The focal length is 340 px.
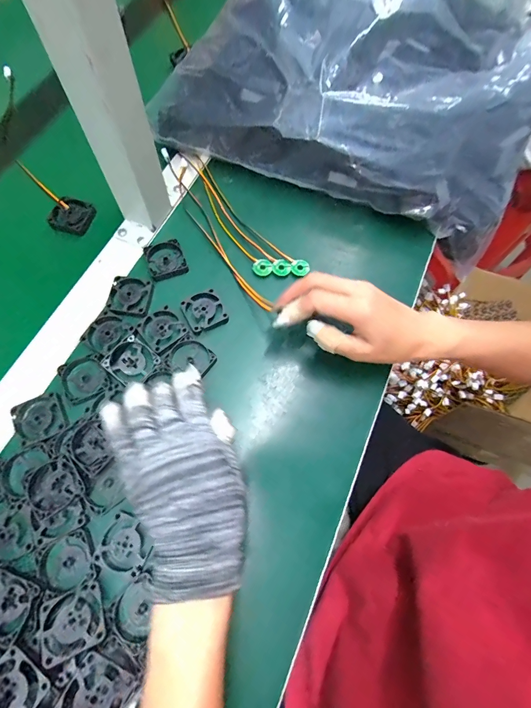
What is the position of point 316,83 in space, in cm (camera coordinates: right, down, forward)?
(5.1, -27.3, 34.7)

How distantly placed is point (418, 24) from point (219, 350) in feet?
1.58

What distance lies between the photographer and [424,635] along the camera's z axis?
0.27 meters

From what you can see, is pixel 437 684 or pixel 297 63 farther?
pixel 297 63

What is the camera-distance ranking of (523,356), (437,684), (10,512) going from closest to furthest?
(437,684), (10,512), (523,356)

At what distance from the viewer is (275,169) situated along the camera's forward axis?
40.2cm

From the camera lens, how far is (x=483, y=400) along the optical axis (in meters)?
0.62

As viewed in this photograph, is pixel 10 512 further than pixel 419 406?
No

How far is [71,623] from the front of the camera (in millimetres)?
250

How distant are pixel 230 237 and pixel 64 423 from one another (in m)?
0.26

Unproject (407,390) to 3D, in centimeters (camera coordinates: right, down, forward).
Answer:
(25.5, 6.6, 61.6)

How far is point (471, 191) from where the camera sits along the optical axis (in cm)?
38.0

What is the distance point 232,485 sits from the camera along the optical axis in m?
0.25

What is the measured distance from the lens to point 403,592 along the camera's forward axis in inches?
12.76

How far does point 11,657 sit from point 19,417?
6.88 inches

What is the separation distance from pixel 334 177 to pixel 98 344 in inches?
12.24

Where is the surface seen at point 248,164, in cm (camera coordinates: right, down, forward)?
(-2.1, -22.5, 40.8)

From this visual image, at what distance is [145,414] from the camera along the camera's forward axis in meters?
0.26

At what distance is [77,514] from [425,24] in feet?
2.17

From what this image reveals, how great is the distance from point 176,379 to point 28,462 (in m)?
0.15

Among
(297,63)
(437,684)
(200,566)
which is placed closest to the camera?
(200,566)

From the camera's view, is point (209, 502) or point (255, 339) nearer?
point (209, 502)

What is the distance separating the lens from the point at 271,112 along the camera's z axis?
361 mm
